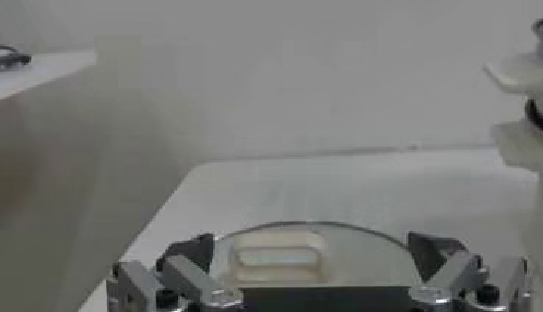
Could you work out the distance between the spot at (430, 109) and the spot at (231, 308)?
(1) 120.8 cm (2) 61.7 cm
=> 2
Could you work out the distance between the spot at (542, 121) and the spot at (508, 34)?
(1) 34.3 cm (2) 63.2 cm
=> 1
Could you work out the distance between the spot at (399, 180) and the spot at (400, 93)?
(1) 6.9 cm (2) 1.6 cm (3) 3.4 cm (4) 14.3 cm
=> 4
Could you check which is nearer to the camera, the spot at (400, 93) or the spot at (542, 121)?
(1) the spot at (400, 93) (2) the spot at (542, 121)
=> 2
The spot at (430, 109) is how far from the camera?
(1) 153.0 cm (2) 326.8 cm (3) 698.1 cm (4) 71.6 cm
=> 4
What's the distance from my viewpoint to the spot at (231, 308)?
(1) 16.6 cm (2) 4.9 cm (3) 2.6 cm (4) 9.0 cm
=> 1
